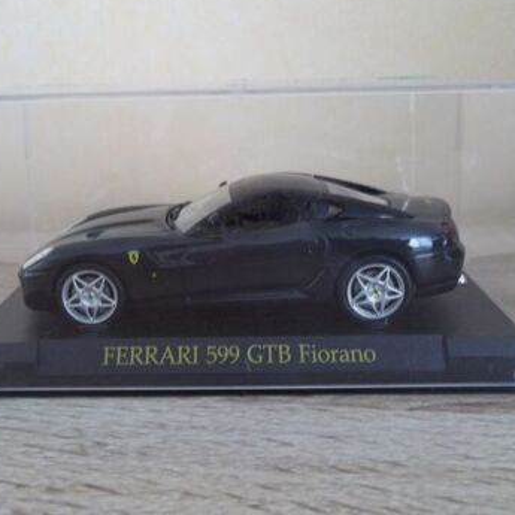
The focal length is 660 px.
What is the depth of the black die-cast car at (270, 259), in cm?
16.5
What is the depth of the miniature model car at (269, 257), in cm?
16.5
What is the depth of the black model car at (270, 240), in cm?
16.5
